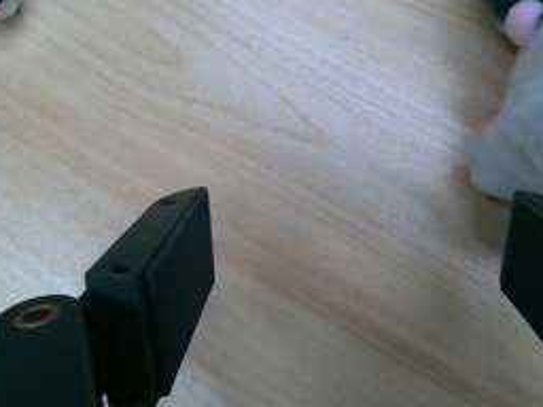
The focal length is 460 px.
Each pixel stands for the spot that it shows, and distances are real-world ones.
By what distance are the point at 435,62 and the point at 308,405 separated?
10.0 centimetres

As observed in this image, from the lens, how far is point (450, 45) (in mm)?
130

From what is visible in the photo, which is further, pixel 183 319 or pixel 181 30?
pixel 181 30

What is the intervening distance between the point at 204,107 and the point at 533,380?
11.3cm

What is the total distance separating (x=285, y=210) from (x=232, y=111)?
33 millimetres

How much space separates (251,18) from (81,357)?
11.1 cm

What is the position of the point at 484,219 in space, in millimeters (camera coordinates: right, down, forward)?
(57, 4, 117)

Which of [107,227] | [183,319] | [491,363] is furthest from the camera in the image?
[107,227]

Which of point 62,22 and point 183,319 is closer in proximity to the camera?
point 183,319

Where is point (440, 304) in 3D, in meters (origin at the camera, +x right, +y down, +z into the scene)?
(0.043, 0.026, 0.113)

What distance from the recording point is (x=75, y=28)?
5.75 inches

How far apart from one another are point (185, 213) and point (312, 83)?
0.210 feet

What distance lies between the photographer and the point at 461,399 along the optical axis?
10.7 centimetres

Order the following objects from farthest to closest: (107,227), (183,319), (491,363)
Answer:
1. (107,227)
2. (491,363)
3. (183,319)

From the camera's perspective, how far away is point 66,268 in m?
0.128

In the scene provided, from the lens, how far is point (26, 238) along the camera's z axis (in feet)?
0.431

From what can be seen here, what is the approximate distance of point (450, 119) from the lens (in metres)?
0.124

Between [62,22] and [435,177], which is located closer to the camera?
[435,177]

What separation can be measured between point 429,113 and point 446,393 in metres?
0.074

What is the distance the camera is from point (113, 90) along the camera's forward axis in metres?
0.139

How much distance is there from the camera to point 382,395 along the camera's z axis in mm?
110

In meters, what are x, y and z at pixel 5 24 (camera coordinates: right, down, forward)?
(-0.081, -0.055, 0.149)

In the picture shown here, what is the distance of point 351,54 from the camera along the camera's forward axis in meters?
0.133
